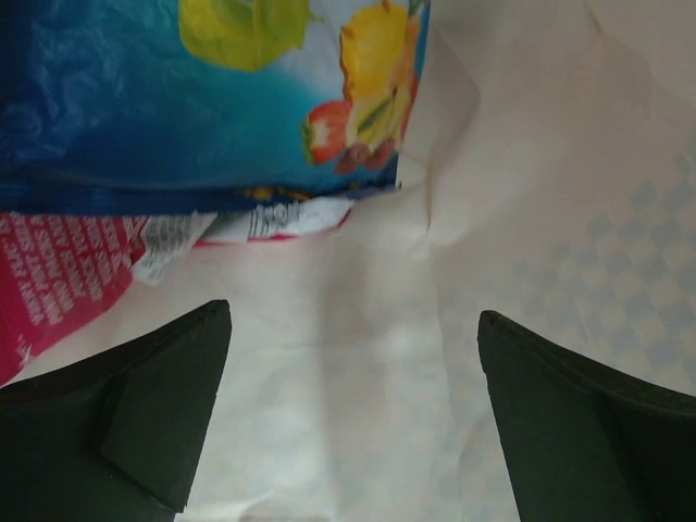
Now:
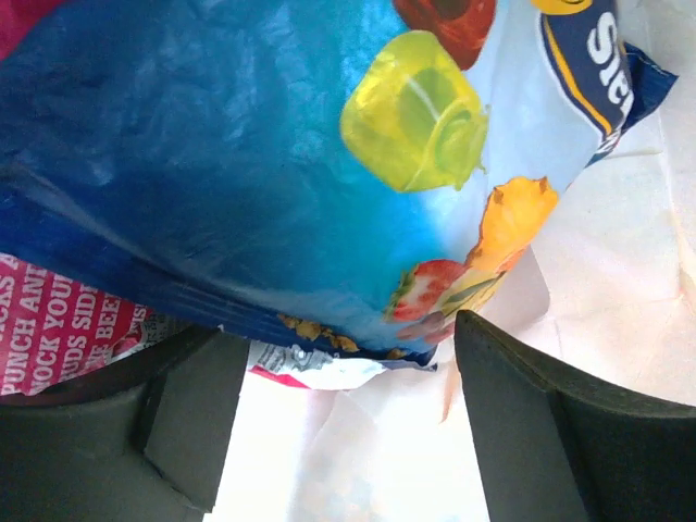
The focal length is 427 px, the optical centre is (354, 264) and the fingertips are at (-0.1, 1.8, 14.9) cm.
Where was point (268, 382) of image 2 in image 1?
[266, 241]
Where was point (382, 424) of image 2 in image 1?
[378, 250]
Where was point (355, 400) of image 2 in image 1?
[347, 237]
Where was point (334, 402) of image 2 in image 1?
[329, 244]
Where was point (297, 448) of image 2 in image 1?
[308, 288]
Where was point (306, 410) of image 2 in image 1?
[306, 256]
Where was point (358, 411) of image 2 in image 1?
[352, 245]
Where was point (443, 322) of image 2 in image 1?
[368, 149]
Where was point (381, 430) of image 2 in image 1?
[379, 252]
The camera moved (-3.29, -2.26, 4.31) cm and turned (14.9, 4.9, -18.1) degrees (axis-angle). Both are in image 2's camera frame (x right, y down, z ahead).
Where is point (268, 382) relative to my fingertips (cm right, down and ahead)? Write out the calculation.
In image 1: (266, 241)
Lens distortion: small
With the camera's turn undone = (266, 241) rotated by (-14.9, -4.9, 18.1) degrees = (221, 319)
Disparity in y = 319 - 382 = -63 px
Pixels from centre = 319 - 264 = 55 px
Depth = (focal length * move down - pixels from centre * move ahead) / disparity = (427 * (-2.26) - 55 * 4.31) / (-63) = (-965.02 - 237.05) / (-63) = -1202.07 / (-63) = 19.1 cm
Right of the camera = (x - centre x) * depth / focal length = (268 - 354) * 19.1 / 427 = -3.8 cm
Down from the camera = (y - centre y) * depth / focal length = (382 - 264) * 19.1 / 427 = 5.3 cm
Offset = (right, down, depth) - fingertips = (-3.8, 5.3, 19.1) - (-0.1, 1.8, 14.9) = (-3.7, 3.5, 4.2) cm
Would the fingertips close on that exact spot? no
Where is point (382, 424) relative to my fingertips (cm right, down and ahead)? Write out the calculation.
In image 1: (378, 250)
Lens distortion: small
With the camera's turn undone = (378, 250) rotated by (-14.9, -4.9, 18.1) degrees = (327, 364)
Disparity in y = 364 - 424 = -60 px
Pixels from centre = 364 - 264 = 100 px
Depth = (focal length * move down - pixels from centre * move ahead) / disparity = (427 * (-2.26) - 100 * 4.31) / (-60) = (-965.02 - 431) / (-60) = -1396.02 / (-60) = 23.3 cm
Right of the camera = (x - centre x) * depth / focal length = (382 - 354) * 23.3 / 427 = 1.5 cm
Down from the camera = (y - centre y) * depth / focal length = (424 - 264) * 23.3 / 427 = 8.7 cm
Offset = (right, down, depth) - fingertips = (1.5, 8.7, 23.3) - (-0.1, 1.8, 14.9) = (1.6, 6.9, 8.4) cm
Would the fingertips close on that exact spot? no
